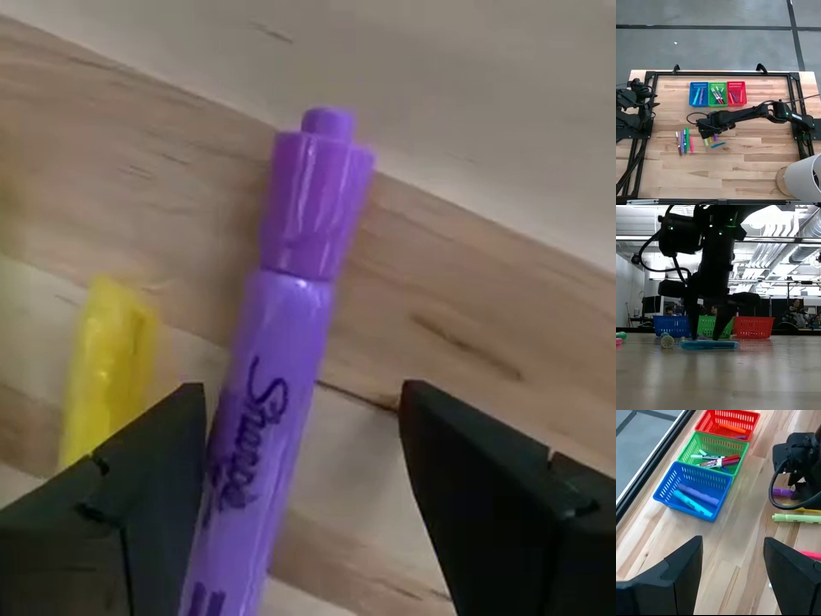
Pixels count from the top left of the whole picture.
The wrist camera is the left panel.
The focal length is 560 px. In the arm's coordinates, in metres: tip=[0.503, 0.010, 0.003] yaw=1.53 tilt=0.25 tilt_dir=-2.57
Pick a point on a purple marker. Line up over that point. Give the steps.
Purple marker: pixel (281, 343)
Going straight down, the gripper lands at: (310, 405)
Gap right in the picture: about -0.005 m
Gap up in the picture: about 0.014 m
Picture right, in the arm's axes = (cos(yaw), sin(yaw)) = (cos(1.53), sin(1.53)) = (0.041, 0.999)
Picture up, in the arm's axes = (-sin(yaw), cos(yaw)) = (-0.999, 0.041)
Move = gap right * picture right + gap up * picture up = -0.005 * (0.041, 0.999) + 0.014 * (-0.999, 0.041) = (-0.014, -0.004) m
Goal = tip + move = (0.503, 0.010) + (-0.014, -0.004) = (0.489, 0.006) m
Distance to move = sqrt((-0.014)^2 + (-0.004)^2) = 0.015 m
Already lined up (within 0.02 m)? 0.015 < 0.02, so yes
